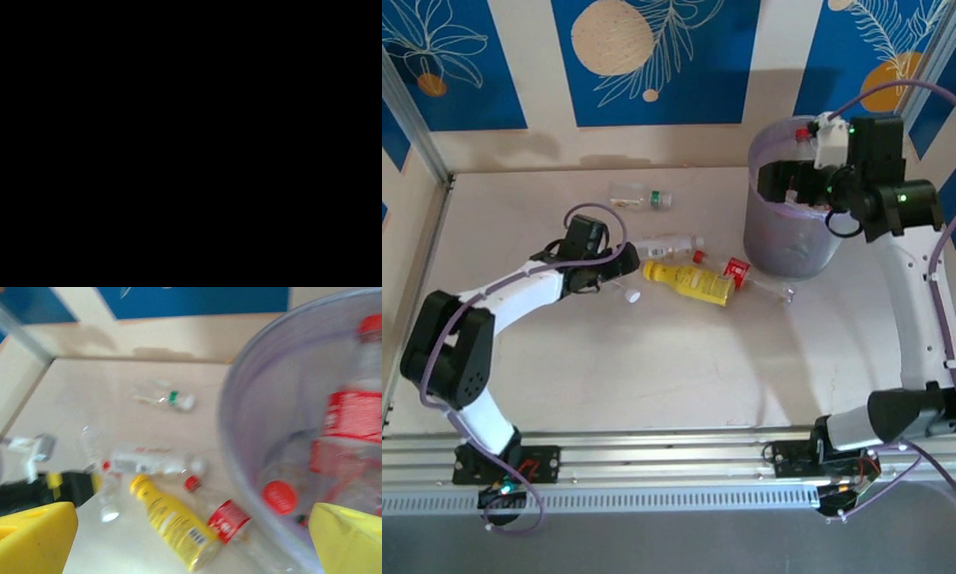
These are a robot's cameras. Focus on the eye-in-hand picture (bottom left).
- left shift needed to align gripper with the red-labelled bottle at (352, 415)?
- No
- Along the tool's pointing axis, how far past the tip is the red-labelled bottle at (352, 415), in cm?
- 13.2 centimetres
